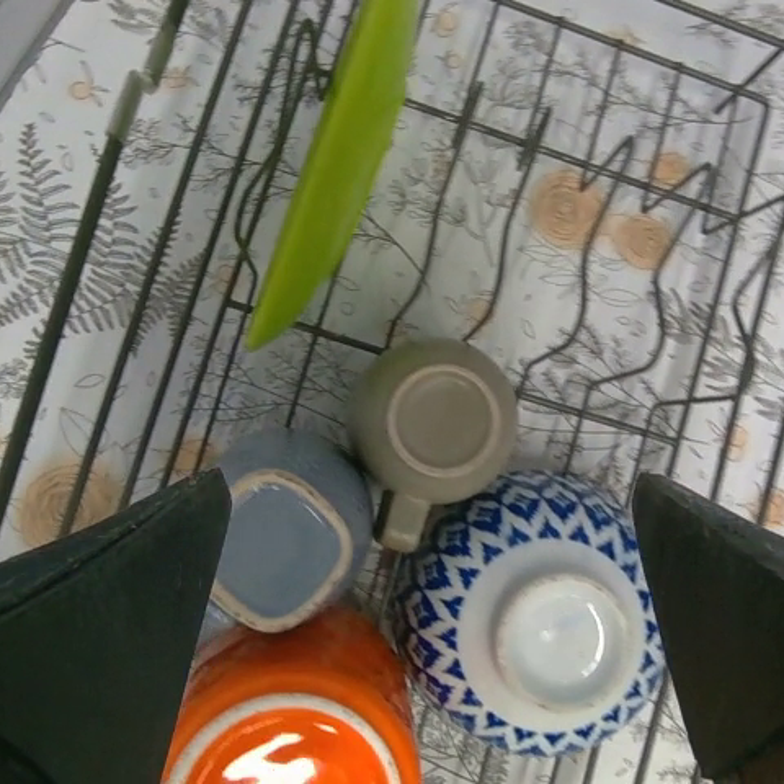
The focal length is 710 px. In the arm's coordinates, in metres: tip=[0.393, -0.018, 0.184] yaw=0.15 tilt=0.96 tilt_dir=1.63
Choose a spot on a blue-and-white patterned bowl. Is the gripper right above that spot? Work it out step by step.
Blue-and-white patterned bowl: at (536, 614)
Spot straight below the gripper: (390, 476)
Offset right in the image ~ 0.050 m
Offset up in the image ~ -0.048 m
Image right, in the arm's axes = (cos(yaw), sin(yaw)) = (cos(0.15), sin(0.15)) = (0.989, 0.149)
Image up, in the arm's axes = (-sin(yaw), cos(yaw)) = (-0.149, 0.989)
Move = offset right * image right + offset up * image up = 0.050 * (0.989, 0.149) + (-0.048) * (-0.149, 0.989) = (0.057, -0.040) m
Goal = tip + move = (0.393, -0.018) + (0.057, -0.040) = (0.450, -0.058) m
Length of the move = sqrt(0.057**2 + (-0.040)**2) = 0.070 m
Lined up (within 0.02 m)? 0.070 >= 0.02, so no
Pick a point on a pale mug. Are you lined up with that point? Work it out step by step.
Pale mug: at (435, 420)
Spot straight below the gripper: (390, 476)
Offset right in the image ~ 0.015 m
Offset up in the image ~ 0.019 m
Image right, in the arm's axes = (cos(yaw), sin(yaw)) = (cos(0.15), sin(0.15)) = (0.989, 0.149)
Image up, in the arm's axes = (-sin(yaw), cos(yaw)) = (-0.149, 0.989)
Move = offset right * image right + offset up * image up = 0.015 * (0.989, 0.149) + 0.019 * (-0.149, 0.989) = (0.012, 0.021) m
Goal = tip + move = (0.393, -0.018) + (0.012, 0.021) = (0.405, 0.003) m
Length of the move = sqrt(0.012**2 + 0.021**2) = 0.024 m
Lined up (within 0.02 m)? 0.024 >= 0.02, so no
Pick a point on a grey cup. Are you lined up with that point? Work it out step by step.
Grey cup: at (286, 531)
Spot straight below the gripper: (390, 476)
Offset right in the image ~ -0.033 m
Offset up in the image ~ -0.015 m
Image right, in the arm's axes = (cos(yaw), sin(yaw)) = (cos(0.15), sin(0.15)) = (0.989, 0.149)
Image up, in the arm's axes = (-sin(yaw), cos(yaw)) = (-0.149, 0.989)
Move = offset right * image right + offset up * image up = -0.033 * (0.989, 0.149) + (-0.015) * (-0.149, 0.989) = (-0.030, -0.020) m
Goal = tip + move = (0.393, -0.018) + (-0.030, -0.020) = (0.363, -0.038) m
Length of the move = sqrt((-0.030)**2 + (-0.020)**2) = 0.036 m
Lined up (within 0.02 m)? 0.036 >= 0.02, so no
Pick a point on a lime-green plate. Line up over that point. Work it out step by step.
Lime-green plate: at (335, 165)
Spot straight below the gripper: (390, 476)
Offset right in the image ~ -0.021 m
Offset up in the image ~ 0.084 m
Image right, in the arm's axes = (cos(yaw), sin(yaw)) = (cos(0.15), sin(0.15)) = (0.989, 0.149)
Image up, in the arm's axes = (-sin(yaw), cos(yaw)) = (-0.149, 0.989)
Move = offset right * image right + offset up * image up = -0.021 * (0.989, 0.149) + 0.084 * (-0.149, 0.989) = (-0.033, 0.080) m
Goal = tip + move = (0.393, -0.018) + (-0.033, 0.080) = (0.360, 0.062) m
Length of the move = sqrt((-0.033)**2 + 0.080**2) = 0.087 m
Lined up already (within 0.02 m)? 0.087 >= 0.02, so no
